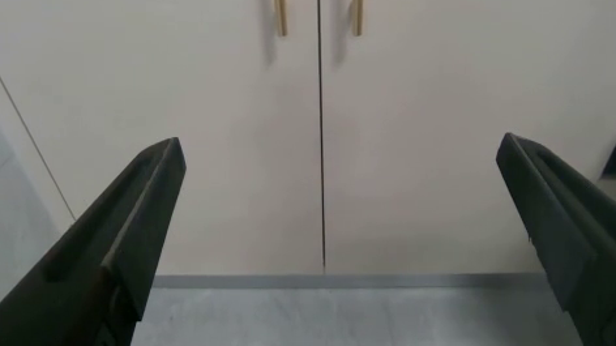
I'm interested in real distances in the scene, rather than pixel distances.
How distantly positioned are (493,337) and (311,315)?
32.9 centimetres

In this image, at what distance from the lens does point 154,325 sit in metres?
0.789

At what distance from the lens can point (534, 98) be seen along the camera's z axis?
0.520 metres

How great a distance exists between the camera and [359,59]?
493 millimetres

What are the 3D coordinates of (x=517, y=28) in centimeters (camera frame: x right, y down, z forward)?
(23.1, -16.0, 46.5)

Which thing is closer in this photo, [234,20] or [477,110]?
[234,20]

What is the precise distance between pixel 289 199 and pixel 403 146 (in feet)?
0.608

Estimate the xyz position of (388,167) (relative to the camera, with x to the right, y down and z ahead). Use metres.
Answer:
(0.112, -0.007, 0.595)

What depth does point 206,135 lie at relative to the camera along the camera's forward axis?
0.565 metres

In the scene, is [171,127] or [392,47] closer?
[392,47]

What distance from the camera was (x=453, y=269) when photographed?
737mm

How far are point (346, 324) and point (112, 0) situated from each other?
63.1cm

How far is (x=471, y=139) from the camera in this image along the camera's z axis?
22.07 inches

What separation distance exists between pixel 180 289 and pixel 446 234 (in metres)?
0.516

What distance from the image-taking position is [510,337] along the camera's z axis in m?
0.756

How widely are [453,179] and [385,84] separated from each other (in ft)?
0.614

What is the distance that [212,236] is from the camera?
68.9 cm

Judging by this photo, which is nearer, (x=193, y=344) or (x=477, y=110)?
(x=477, y=110)

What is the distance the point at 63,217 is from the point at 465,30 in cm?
62.6

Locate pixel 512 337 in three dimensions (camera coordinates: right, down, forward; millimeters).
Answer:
(365, 294, 756)

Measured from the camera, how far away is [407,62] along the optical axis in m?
0.494

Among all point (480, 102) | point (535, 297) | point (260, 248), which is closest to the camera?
point (480, 102)

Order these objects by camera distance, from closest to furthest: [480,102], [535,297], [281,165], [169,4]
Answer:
[169,4], [480,102], [281,165], [535,297]
